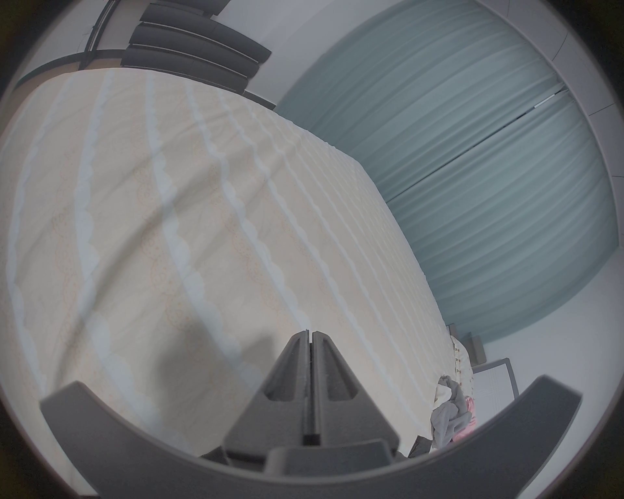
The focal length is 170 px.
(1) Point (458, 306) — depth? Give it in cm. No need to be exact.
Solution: Around 117 centimetres.
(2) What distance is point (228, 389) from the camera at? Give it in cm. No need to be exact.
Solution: 10 centimetres, roughly.
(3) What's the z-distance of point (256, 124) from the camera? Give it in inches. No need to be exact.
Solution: Close to 12 inches.
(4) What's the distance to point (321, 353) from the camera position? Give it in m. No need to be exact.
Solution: Roughly 0.07 metres.
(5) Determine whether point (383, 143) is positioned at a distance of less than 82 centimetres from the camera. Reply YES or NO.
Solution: NO
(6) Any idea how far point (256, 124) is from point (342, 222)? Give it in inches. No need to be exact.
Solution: They're about 11 inches apart.
